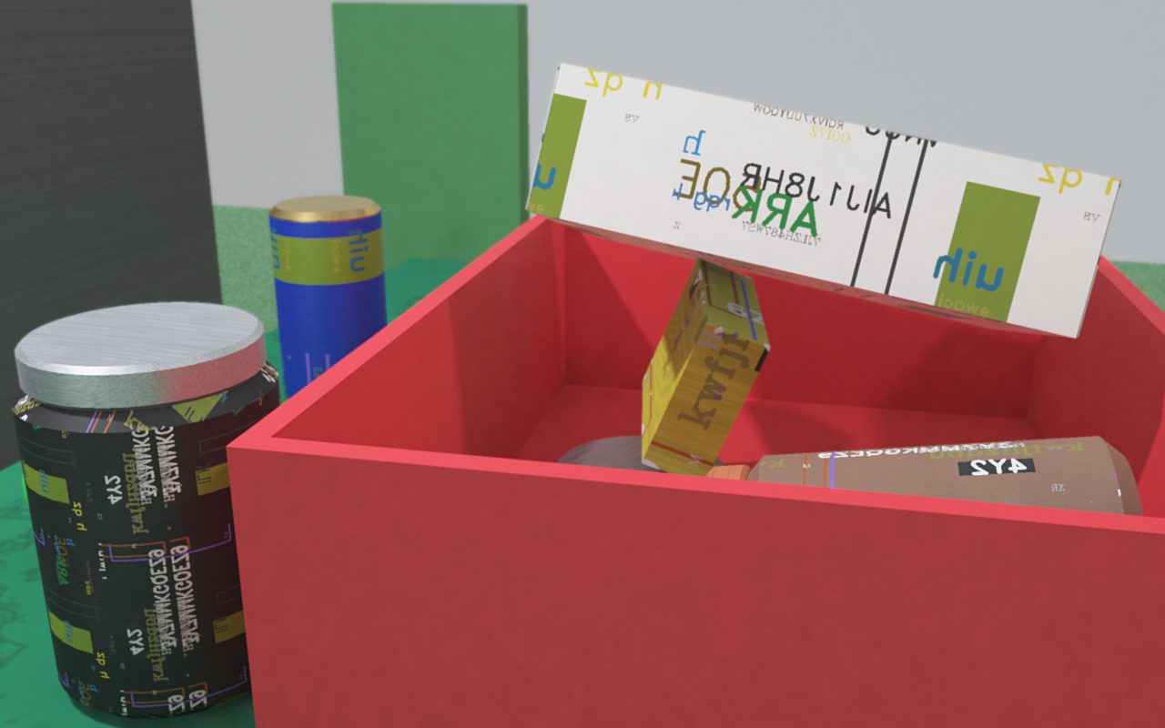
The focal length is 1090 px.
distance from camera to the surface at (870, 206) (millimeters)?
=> around 408 millimetres
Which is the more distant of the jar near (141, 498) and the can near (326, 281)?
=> the can
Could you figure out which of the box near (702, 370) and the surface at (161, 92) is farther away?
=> the surface at (161, 92)
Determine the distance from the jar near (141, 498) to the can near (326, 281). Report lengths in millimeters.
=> around 302 millimetres
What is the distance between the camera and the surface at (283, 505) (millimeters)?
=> around 310 millimetres
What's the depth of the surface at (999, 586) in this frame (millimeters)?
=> around 273 millimetres
